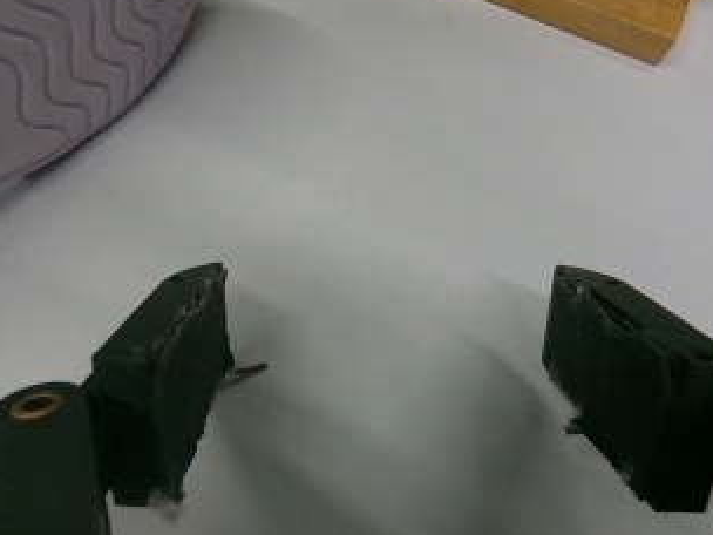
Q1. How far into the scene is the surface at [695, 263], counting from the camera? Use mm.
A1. ~129mm

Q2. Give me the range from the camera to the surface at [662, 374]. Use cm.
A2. ~6.5cm

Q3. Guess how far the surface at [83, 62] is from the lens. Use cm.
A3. ~11.1cm

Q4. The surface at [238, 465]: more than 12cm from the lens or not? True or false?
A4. false

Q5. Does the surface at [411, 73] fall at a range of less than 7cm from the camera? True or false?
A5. false

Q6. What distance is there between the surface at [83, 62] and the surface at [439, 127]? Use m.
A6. ~0.091m

